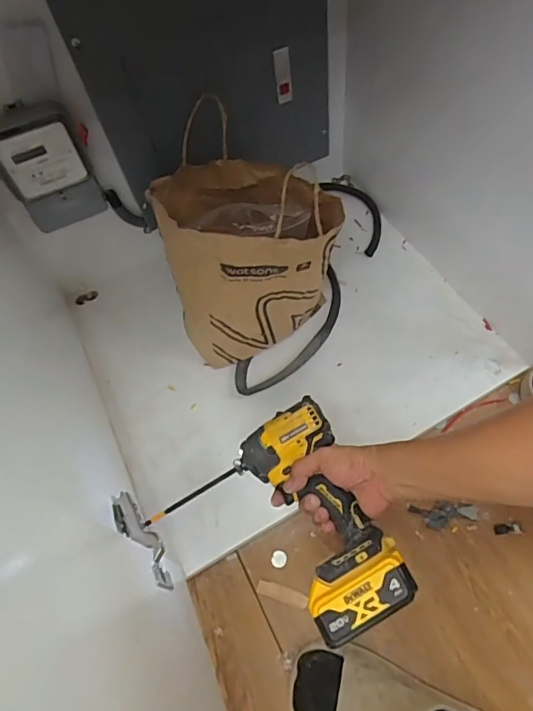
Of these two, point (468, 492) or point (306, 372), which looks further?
point (306, 372)

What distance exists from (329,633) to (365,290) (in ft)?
1.922

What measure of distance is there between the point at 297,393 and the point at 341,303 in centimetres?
21.1

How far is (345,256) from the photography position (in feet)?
3.139

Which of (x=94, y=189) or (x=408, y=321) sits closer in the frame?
(x=94, y=189)

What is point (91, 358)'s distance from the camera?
91.0cm

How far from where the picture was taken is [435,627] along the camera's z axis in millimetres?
669

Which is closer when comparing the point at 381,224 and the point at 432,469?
the point at 432,469

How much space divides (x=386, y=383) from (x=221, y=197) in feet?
1.355

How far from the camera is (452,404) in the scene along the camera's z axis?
2.579ft

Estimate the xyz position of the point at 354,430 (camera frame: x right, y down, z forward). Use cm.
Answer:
(13.9, 11.7, 77.5)

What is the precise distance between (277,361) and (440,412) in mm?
288

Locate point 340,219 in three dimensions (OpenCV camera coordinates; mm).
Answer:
(104, -192, 666)

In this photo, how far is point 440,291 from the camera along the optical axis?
891 millimetres

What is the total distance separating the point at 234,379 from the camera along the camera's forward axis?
842 millimetres

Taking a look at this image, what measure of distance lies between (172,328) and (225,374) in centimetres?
15.0

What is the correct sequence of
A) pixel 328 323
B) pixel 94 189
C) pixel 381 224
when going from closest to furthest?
pixel 94 189 → pixel 328 323 → pixel 381 224

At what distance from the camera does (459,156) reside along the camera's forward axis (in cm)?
72.4

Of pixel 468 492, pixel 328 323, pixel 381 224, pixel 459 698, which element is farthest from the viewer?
pixel 381 224

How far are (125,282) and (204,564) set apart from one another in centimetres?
54.9

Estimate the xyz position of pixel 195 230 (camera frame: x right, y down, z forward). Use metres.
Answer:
(-0.095, -0.169, 0.646)

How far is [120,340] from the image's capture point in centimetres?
91.4

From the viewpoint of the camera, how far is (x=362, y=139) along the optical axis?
96.0 cm
